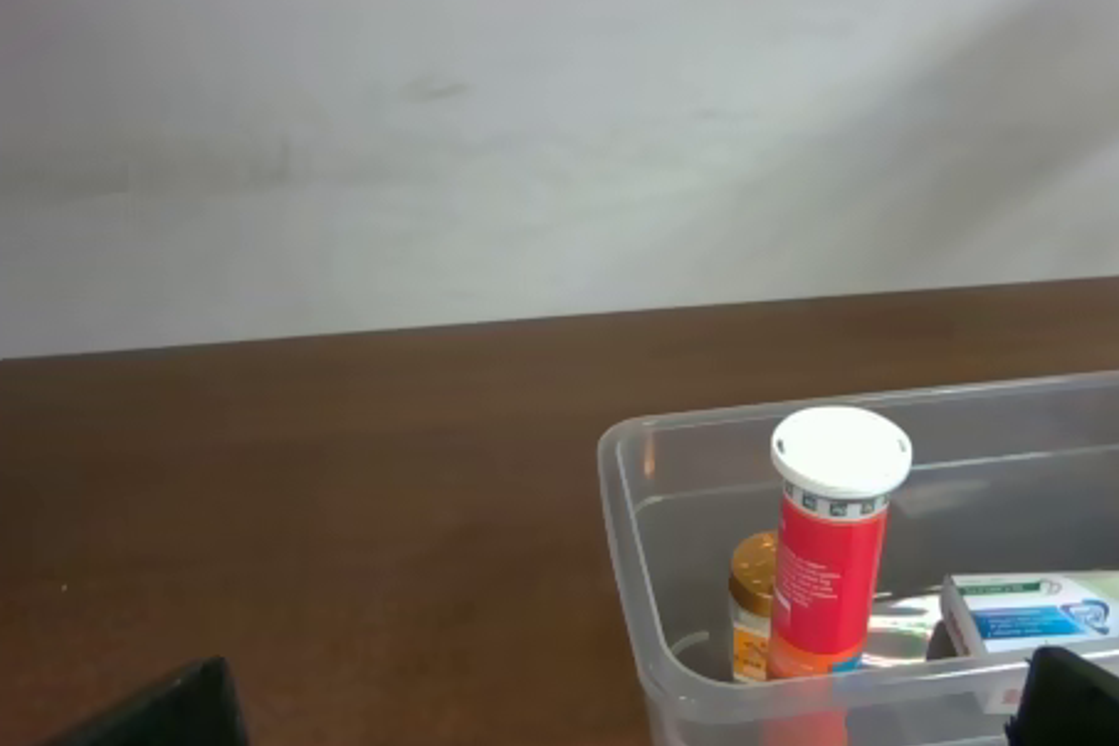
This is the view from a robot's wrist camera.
From which side should air be blown at the container at x=1075, y=468 to move it away from the photo's middle, left or right?
=> left
As a diptych made by cutting this image in two, which panel omits the part of the container at x=1075, y=468, left or right?
=> left
Would pulling the white cap at x=841, y=450 to the right bring it closer to the centre of the photo?
=> no
